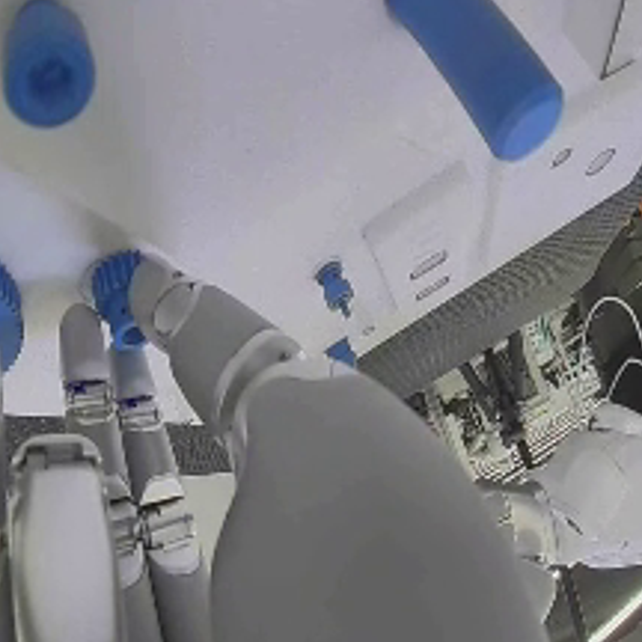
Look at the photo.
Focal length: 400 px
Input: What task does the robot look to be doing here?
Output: Gripping or turning a knob on a panel
Input: Estimate the camera's range to the blue cylinder @ (468, 52).
Output: About 73 mm.
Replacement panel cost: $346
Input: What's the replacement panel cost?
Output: The replacement panel costs $346.
Input: Give me the depth of pixel (242, 132).
Output: About 105 mm.
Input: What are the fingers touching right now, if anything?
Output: The thumb and fingers are on a small ridged blue knob.
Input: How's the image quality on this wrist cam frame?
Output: It's lit well enough to see the scene, but the picture is soft and a bit grainy.
